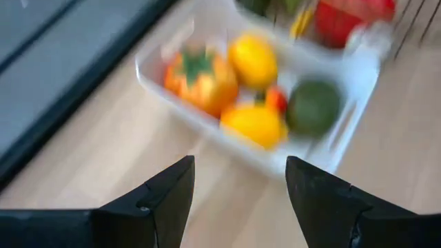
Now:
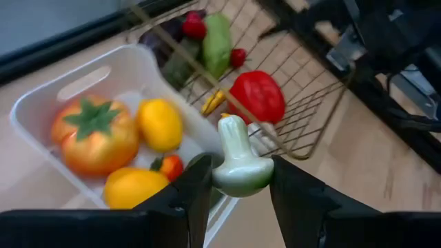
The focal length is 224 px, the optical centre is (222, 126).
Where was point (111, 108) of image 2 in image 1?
[207, 53]
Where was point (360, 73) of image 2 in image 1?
out of view
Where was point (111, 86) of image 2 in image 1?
[198, 38]
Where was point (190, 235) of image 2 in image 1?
on the gripper
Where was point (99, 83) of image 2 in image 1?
[189, 36]
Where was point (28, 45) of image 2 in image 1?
[125, 26]
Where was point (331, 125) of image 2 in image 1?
out of view
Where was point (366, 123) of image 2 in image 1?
out of view
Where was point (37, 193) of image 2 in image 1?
[168, 144]
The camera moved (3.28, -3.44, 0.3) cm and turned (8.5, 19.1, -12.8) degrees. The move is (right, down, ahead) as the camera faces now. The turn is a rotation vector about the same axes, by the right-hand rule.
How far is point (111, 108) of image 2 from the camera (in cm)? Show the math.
Match in image 1: (207, 53)
Lens distortion: small
With the camera's turn undone = (207, 53) rotated by (-8.5, -19.1, 12.8) degrees = (144, 75)
Parallax in x = 144 - 111 = 33 px
Pixels from centre = 144 - 222 = -78 px
Depth = (focal length * move right - pixels from centre * move ahead) / parallax = (224 * 3.28 - (-78) * 0.3) / 33 = (734.72 - (-23.4)) / 33 = 758.12 / 33 = 23.0 cm
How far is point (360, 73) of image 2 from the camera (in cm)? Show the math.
Match in image 1: out of view, so can't triangulate
Estimated depth: about 48.6 cm
